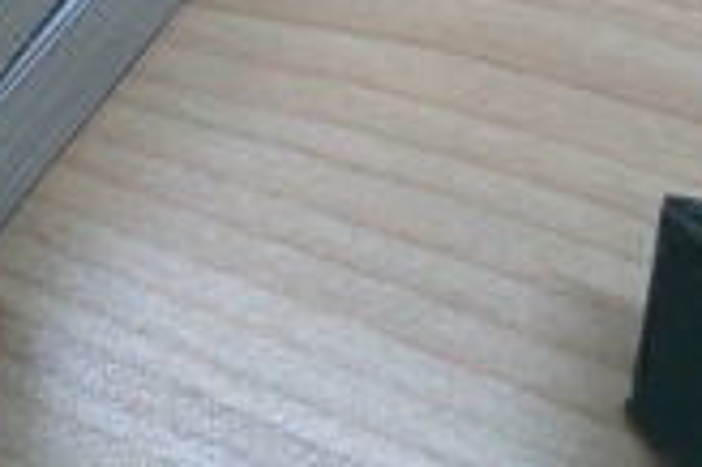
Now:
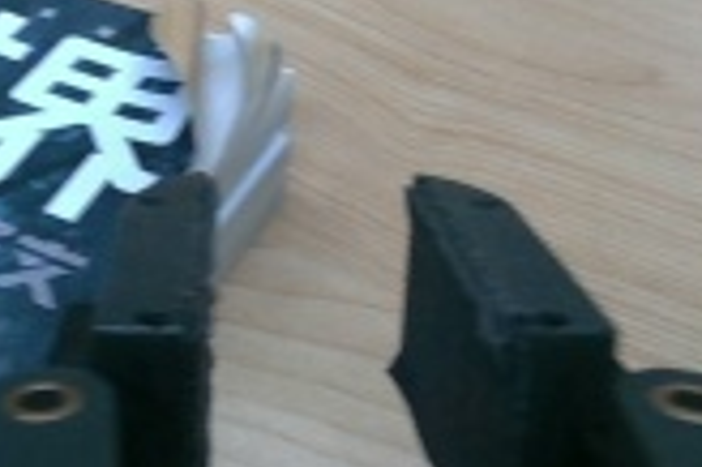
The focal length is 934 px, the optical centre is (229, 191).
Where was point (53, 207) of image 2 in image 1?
out of view
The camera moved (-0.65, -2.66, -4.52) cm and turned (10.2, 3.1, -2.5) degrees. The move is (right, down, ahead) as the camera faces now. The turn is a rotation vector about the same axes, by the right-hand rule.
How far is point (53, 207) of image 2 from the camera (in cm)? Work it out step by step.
Same point in image 1: out of view, so can't triangulate
Estimated depth ~ 15.4 cm
